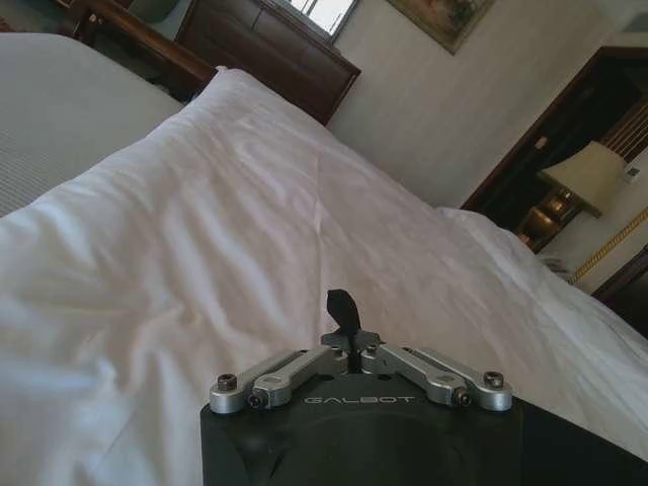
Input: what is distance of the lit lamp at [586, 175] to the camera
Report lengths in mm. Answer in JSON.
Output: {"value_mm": 2207}
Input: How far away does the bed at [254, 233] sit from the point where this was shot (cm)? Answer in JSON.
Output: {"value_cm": 51.4}
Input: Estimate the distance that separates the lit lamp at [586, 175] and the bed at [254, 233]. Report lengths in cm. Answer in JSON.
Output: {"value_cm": 232.0}
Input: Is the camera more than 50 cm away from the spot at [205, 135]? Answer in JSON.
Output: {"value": true}
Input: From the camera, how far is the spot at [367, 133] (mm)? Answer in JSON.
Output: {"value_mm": 3370}
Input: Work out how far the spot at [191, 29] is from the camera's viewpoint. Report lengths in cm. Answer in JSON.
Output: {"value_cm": 254.2}
